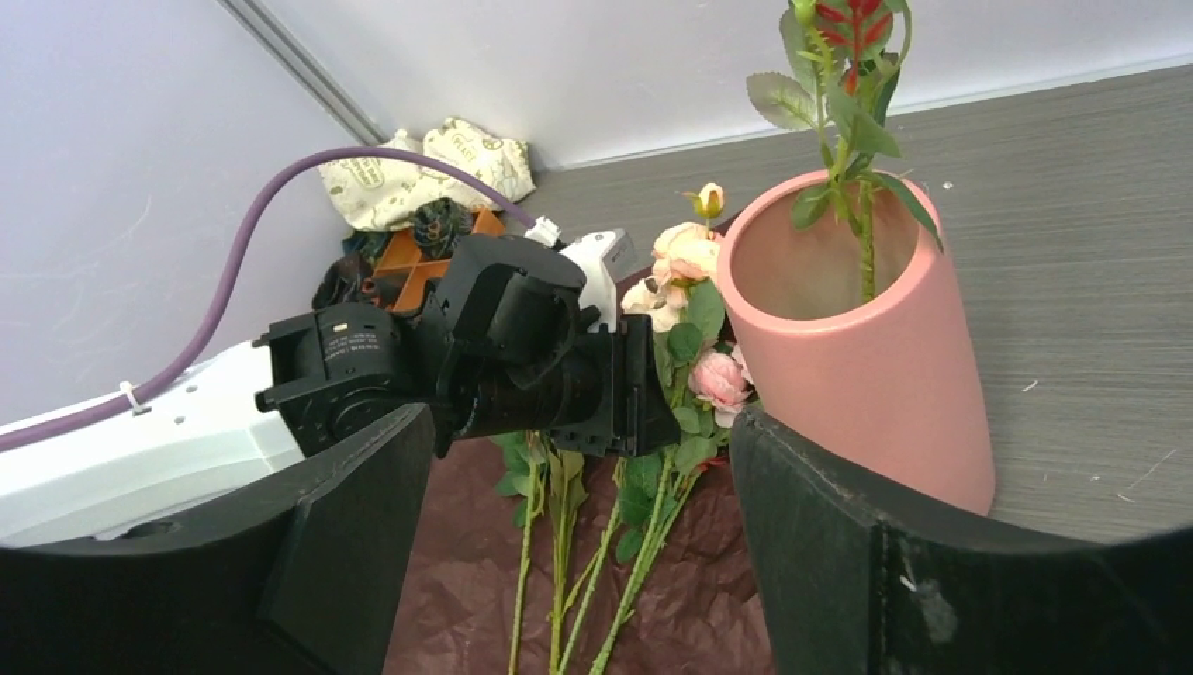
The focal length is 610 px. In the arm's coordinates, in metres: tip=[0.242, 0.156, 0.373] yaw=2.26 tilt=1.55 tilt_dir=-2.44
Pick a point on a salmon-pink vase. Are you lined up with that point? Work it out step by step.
Salmon-pink vase: pixel (863, 371)
Spot straight below the gripper: (848, 668)
Error right in the picture ≈ 0.065 m
Error up in the picture ≈ 0.062 m
Picture right, in the arm's axes = (cos(yaw), sin(yaw)) = (cos(2.26), sin(2.26)) = (-0.636, 0.772)
Picture up, in the arm's axes = (-sin(yaw), cos(yaw)) = (-0.772, -0.636)
Move = error right · picture right + error up · picture up = 0.065 · (-0.636, 0.772) + 0.062 · (-0.772, -0.636) = (-0.089, 0.011) m
Target = tip + move = (0.242, 0.156) + (-0.089, 0.011) = (0.153, 0.167) m
Length of the move = √((-0.089)² + 0.011²) = 0.090 m
Lined up (within 0.02 m)? 0.090 ≥ 0.02, so no
